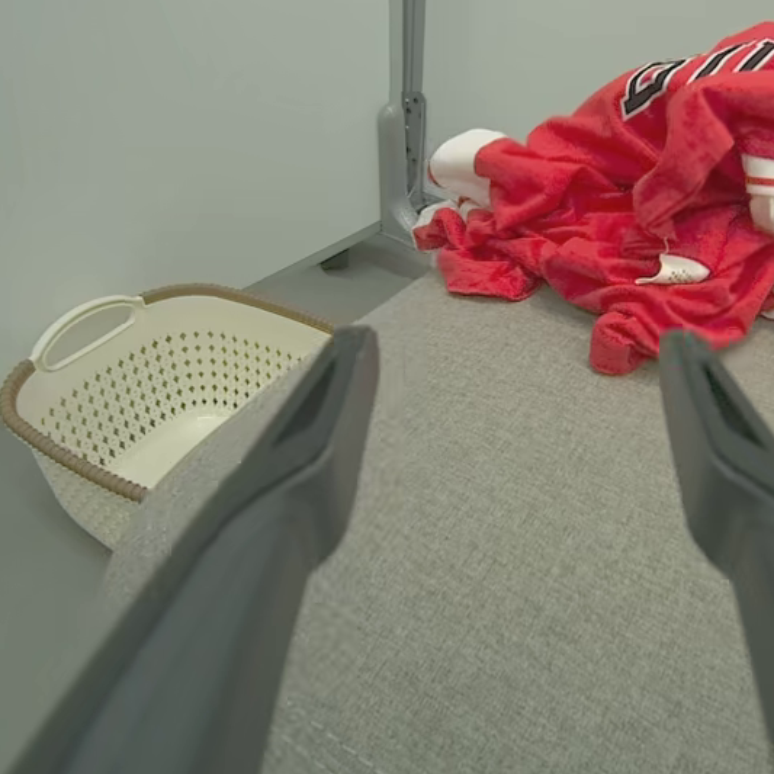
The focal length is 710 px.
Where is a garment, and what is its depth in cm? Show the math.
Position in the image: (770, 238)
Edge pixels: (632, 71), (728, 342)
Apparent size = sqrt((728 - 632)^2 + (342 - 71)^2) = 288 px
Physical size: about 14.4 cm
Distance from the camera = focal length * physical size / apparent size = 710 * 14.4 / 288 = 35.5 cm
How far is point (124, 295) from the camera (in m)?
0.687
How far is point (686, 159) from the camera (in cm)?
29.1
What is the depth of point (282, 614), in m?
0.072
